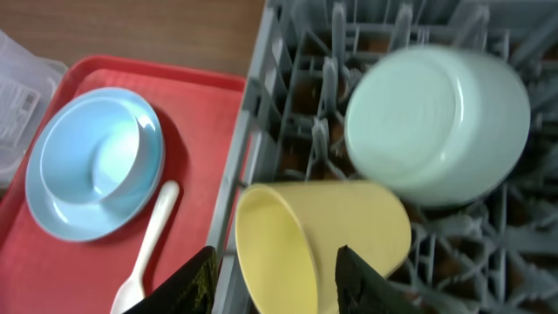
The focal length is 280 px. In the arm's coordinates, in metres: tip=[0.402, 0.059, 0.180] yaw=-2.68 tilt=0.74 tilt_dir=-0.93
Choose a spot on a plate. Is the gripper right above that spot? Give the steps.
Plate: at (74, 222)
Going straight down, the gripper lands at: (309, 249)
Error right in the picture ~ -0.271 m
Error up in the picture ~ 0.026 m
Picture right, in the arm's axes = (cos(yaw), sin(yaw)) = (cos(-2.68), sin(-2.68)) = (-0.895, -0.445)
Picture up, in the arm's axes = (-sin(yaw), cos(yaw)) = (0.445, -0.895)
Move = error right * picture right + error up * picture up = -0.271 * (-0.895, -0.445) + 0.026 * (0.445, -0.895) = (0.254, 0.097) m
Goal = tip + move = (0.402, 0.059) + (0.254, 0.097) = (0.656, 0.156) m
Distance to move = sqrt(0.254**2 + 0.097**2) = 0.272 m
Lined up (within 0.02 m)? 0.272 >= 0.02, so no
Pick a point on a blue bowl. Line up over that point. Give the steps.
Blue bowl: at (96, 152)
Going straight down, the gripper lands at: (309, 249)
Error right in the picture ~ -0.258 m
Error up in the picture ~ 0.110 m
Picture right, in the arm's axes = (cos(yaw), sin(yaw)) = (cos(-2.68), sin(-2.68)) = (-0.895, -0.445)
Picture up, in the arm's axes = (-sin(yaw), cos(yaw)) = (0.445, -0.895)
Move = error right * picture right + error up * picture up = -0.258 * (-0.895, -0.445) + 0.110 * (0.445, -0.895) = (0.280, 0.016) m
Goal = tip + move = (0.402, 0.059) + (0.280, 0.016) = (0.682, 0.075) m
Distance to move = sqrt(0.280**2 + 0.016**2) = 0.280 m
Lined up already (within 0.02 m)? 0.280 >= 0.02, so no
